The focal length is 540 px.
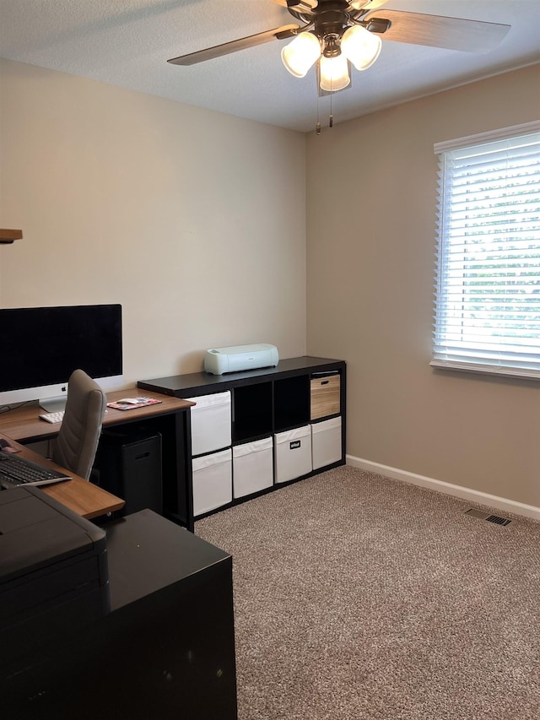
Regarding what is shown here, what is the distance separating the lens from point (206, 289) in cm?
361

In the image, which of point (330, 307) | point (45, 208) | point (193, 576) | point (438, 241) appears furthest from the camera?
point (330, 307)

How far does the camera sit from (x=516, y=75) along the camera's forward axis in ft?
9.62

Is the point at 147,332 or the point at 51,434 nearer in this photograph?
the point at 51,434

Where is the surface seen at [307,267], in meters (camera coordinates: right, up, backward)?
(0.29, 0.72, -4.22)

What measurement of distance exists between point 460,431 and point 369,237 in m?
1.45

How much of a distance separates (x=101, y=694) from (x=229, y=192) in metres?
3.11

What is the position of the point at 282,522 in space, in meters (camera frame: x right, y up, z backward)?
(0.07, -0.94, -3.11)

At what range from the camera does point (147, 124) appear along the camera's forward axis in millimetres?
3213

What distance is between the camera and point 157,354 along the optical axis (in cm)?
340

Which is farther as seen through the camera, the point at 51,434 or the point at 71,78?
the point at 71,78

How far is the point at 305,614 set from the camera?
2.26 meters

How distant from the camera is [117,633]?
1.26 m

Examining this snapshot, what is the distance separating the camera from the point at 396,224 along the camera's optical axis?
11.8 ft

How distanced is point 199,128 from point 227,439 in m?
1.99

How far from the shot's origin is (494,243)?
3.11 metres

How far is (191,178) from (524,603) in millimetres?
2961

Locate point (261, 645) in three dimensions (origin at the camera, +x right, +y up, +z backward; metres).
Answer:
(-0.03, -1.09, -2.06)

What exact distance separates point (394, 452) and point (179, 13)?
288 cm

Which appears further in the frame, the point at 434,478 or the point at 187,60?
the point at 434,478

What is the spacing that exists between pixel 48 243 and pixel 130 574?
2.06 m

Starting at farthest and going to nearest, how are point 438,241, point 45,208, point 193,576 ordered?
point 438,241 → point 45,208 → point 193,576

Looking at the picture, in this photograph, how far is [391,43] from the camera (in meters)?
2.58
